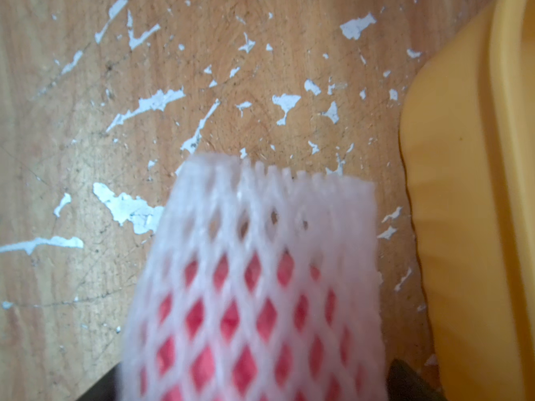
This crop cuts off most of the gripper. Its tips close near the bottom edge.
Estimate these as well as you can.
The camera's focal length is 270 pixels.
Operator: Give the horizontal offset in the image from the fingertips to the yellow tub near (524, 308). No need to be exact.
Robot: right 8 cm
